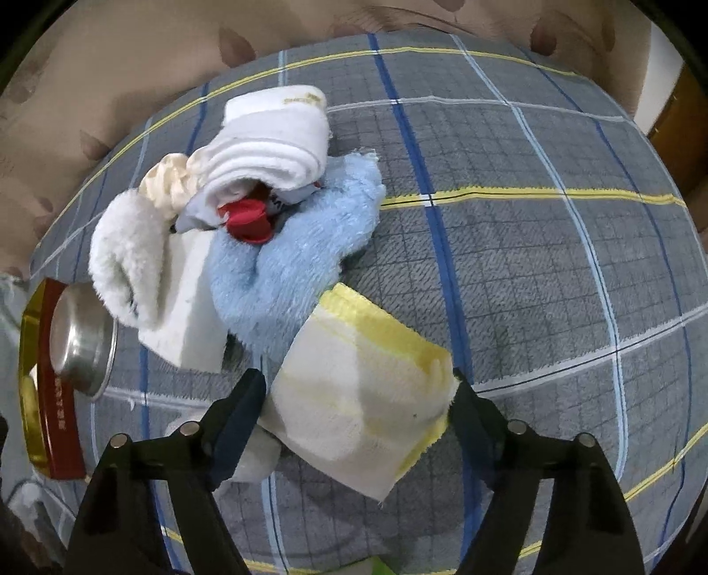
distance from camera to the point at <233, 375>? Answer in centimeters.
approx. 14.0cm
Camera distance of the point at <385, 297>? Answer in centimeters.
approx. 13.8cm
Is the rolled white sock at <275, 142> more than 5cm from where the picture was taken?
yes
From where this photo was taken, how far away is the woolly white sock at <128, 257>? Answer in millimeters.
approx. 94mm
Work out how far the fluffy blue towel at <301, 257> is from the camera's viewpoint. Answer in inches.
approx. 4.3in
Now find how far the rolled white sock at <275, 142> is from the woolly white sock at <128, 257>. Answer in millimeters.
approx. 84mm
